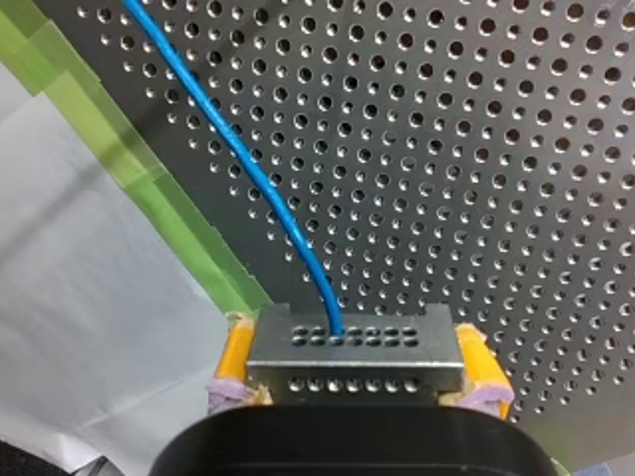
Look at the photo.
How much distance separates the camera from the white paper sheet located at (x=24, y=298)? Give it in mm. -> approximately 526 millimeters
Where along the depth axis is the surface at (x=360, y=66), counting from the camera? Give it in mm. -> approximately 350 millimeters
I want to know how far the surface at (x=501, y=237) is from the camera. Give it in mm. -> approximately 377 millimeters
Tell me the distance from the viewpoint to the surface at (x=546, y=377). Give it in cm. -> approximately 41.7 centimeters
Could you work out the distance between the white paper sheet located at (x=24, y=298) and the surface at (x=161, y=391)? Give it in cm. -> approximately 14.1 centimeters
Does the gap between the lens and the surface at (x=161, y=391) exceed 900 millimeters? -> no
